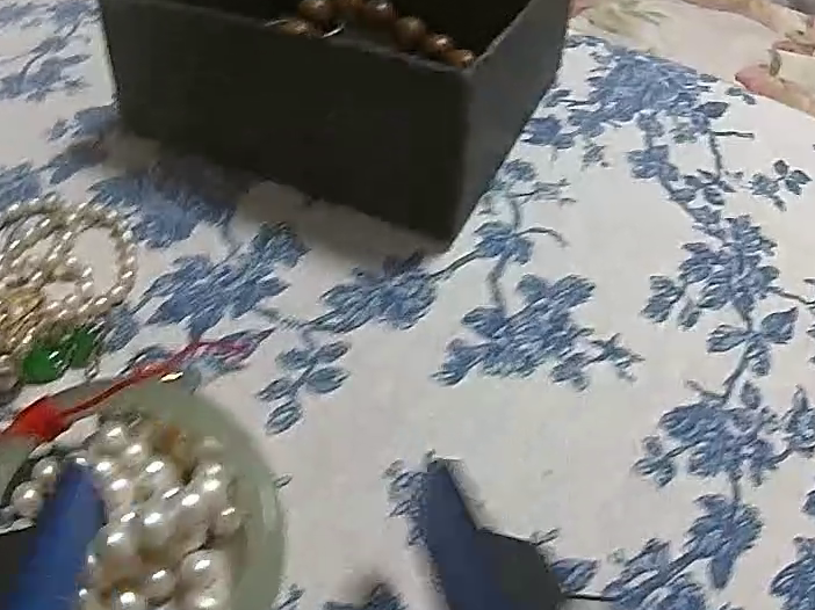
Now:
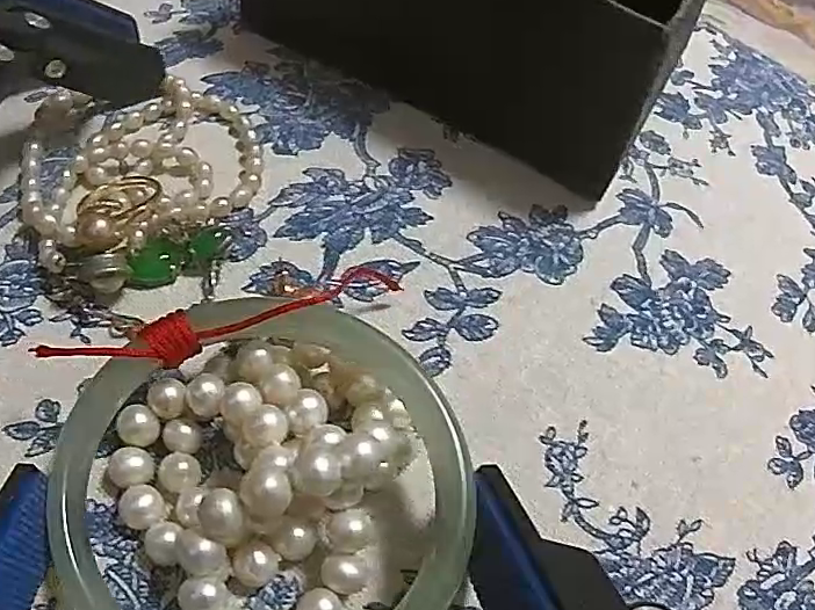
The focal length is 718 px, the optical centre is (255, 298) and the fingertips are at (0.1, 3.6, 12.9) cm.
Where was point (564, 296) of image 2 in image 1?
[413, 338]
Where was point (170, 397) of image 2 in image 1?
[48, 474]
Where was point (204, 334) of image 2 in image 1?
[61, 416]
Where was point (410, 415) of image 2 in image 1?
[237, 469]
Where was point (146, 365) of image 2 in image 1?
[24, 447]
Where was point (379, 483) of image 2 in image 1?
[228, 528]
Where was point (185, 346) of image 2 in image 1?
[49, 427]
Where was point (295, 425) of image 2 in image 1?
[142, 486]
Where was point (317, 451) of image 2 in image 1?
[152, 507]
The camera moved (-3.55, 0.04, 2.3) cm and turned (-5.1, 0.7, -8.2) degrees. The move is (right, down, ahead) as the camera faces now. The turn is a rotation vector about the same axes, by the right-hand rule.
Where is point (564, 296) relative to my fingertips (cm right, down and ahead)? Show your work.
In image 1: (413, 338)
Lens distortion: too large to triangulate
Depth by eye ≈ 15.8 cm
Right of the camera ≈ 7.3 cm
Down from the camera ≈ -0.1 cm
Offset = (right, down, depth) - fingertips = (7.3, -0.1, 15.8) - (0.1, 3.6, 12.9) = (7.2, -3.7, 2.9) cm
Would the fingertips close on that exact spot? no
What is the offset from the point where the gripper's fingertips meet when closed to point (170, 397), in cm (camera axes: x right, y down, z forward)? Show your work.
In image 1: (48, 474)
Lens distortion: too large to triangulate
Depth by eye ≈ 12.5 cm
Right of the camera = (x - centre x) * depth / focal length = (170 - 255) * 12.5 / 718 = -1.5 cm
Down from the camera = (y - centre y) * depth / focal length = (397 - 298) * 12.5 / 718 = 1.7 cm
Offset = (right, down, depth) - fingertips = (-1.5, 1.7, 12.5) - (0.1, 3.6, 12.9) = (-1.6, -1.9, -0.4) cm
Would the fingertips close on that exact spot? no
